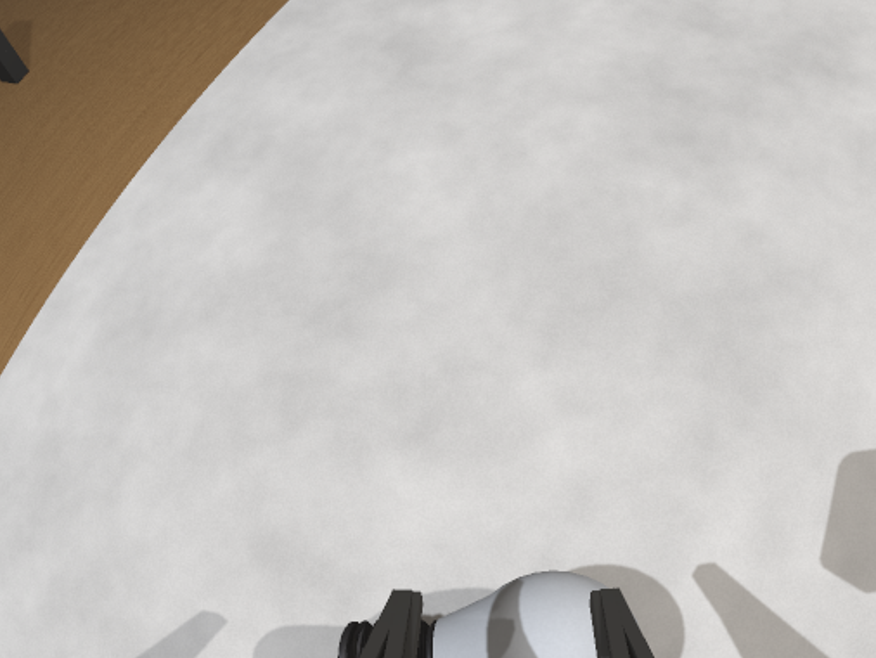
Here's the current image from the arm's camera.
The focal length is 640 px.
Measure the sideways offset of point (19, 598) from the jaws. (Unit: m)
Left 0.200 m.
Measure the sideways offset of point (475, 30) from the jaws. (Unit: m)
Left 0.016 m.
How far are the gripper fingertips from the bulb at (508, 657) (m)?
0.026 m.
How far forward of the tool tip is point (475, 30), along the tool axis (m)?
0.268 m.
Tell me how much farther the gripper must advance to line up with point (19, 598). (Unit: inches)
1.6 in.
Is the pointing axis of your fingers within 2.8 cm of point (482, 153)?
No.
